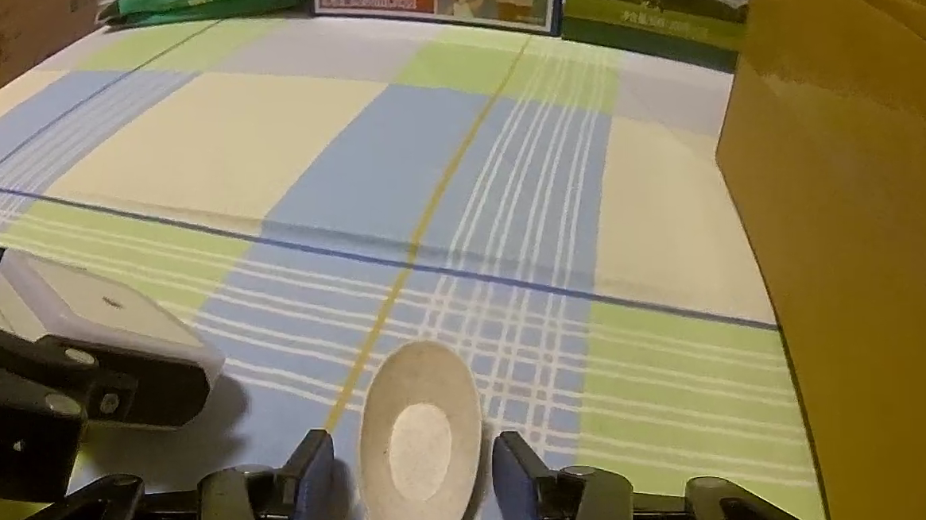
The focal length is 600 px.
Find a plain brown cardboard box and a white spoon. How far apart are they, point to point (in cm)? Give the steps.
Plain brown cardboard box: at (888, 184), depth: about 13.0 cm
White spoon: at (420, 425), depth: about 15.0 cm
Gap across the image: about 15.2 cm
Depth gap = 15.0 - 13.0 = 2.0 cm
Straight-line distance = sqrt(gap across the image^2 + depth gap^2) = sqrt(15.2^2 + 2.0^2) = 15.3 cm
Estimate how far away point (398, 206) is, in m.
0.270
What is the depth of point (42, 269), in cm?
14.8
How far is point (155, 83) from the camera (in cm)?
39.5
